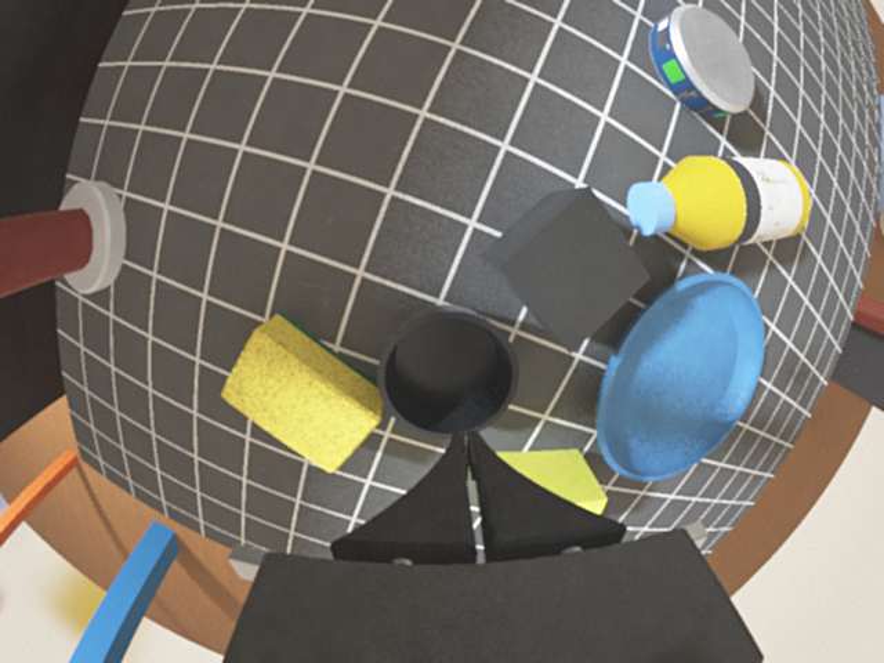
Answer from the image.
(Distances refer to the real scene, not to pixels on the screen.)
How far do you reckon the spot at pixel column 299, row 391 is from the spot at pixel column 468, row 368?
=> 4.1 in
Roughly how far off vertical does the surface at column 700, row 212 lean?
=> 59°
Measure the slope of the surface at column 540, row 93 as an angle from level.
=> 0°
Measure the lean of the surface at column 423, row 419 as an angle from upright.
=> 8°
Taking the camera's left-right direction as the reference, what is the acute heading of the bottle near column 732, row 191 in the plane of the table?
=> 12°
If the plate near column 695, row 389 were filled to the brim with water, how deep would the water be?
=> 0.7 in
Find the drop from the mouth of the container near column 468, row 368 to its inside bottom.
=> 1.1 in
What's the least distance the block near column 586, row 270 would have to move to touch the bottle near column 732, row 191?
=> 0.9 in
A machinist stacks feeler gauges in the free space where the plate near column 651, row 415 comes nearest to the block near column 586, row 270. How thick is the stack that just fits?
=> 1.4 in
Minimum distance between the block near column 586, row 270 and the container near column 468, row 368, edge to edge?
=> 0.8 in
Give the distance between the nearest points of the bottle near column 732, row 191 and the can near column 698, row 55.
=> 1.3 in
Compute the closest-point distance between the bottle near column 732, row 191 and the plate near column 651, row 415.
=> 0.7 in
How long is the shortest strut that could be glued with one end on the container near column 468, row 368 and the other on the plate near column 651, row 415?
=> 2.5 in
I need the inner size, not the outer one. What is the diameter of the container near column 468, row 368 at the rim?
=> 2.8 in
